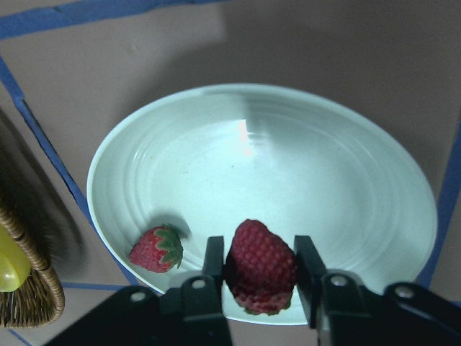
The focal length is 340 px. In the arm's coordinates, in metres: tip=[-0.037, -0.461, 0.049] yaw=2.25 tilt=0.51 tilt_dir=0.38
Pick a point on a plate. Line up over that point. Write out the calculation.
Plate: pixel (210, 158)
Where the gripper would land: (260, 253)
Offset right in the picture ≈ -0.033 m
Offset up in the picture ≈ 0.019 m
Picture right, in the arm's axes = (cos(yaw), sin(yaw)) = (cos(2.25), sin(2.25)) = (-0.628, 0.778)
Picture up, in the arm's axes = (-sin(yaw), cos(yaw)) = (-0.778, -0.628)
Move = offset right · picture right + offset up · picture up = -0.033 · (-0.628, 0.778) + 0.019 · (-0.778, -0.628) = (0.006, -0.038) m
Target = tip + move = (-0.037, -0.461) + (0.006, -0.038) = (-0.031, -0.499) m
Distance to move = √(0.006² + (-0.038)²) = 0.038 m
Lined up before the move (within 0.02 m)? 0.038 ≥ 0.02, so no
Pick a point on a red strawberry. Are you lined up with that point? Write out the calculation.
Red strawberry: pixel (261, 268)
Where the gripper would land: (260, 253)
Offset right in the picture ≈ 0.003 m
Offset up in the picture ≈ 0.023 m (as if seen from straight overhead; perspective puts the point's pixel below the landing spot)
Picture right, in the arm's axes = (cos(yaw), sin(yaw)) = (cos(2.25), sin(2.25)) = (-0.628, 0.778)
Picture up, in the arm's axes = (-sin(yaw), cos(yaw)) = (-0.778, -0.628)
Move = offset right · picture right + offset up · picture up = 0.003 · (-0.628, 0.778) + 0.023 · (-0.778, -0.628) = (-0.020, -0.012) m
Target = tip + move = (-0.037, -0.461) + (-0.020, -0.012) = (-0.057, -0.473) m
Distance to move = √((-0.020)² + (-0.012)²) = 0.023 m
Lined up (within 0.02 m)? 0.023 ≥ 0.02, so no
